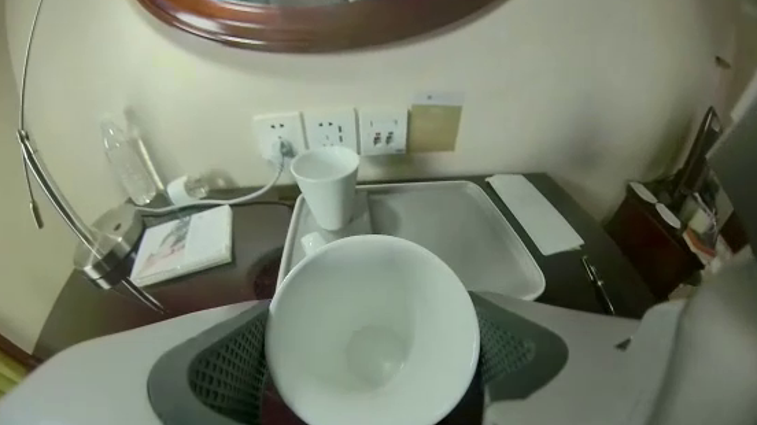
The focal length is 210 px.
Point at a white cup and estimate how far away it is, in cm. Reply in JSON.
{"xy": [321, 192], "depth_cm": 23.0}
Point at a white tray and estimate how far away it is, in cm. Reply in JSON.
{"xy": [451, 220], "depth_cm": 30.9}
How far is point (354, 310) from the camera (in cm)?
9.5
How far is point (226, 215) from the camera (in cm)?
31.5
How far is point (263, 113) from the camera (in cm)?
33.4
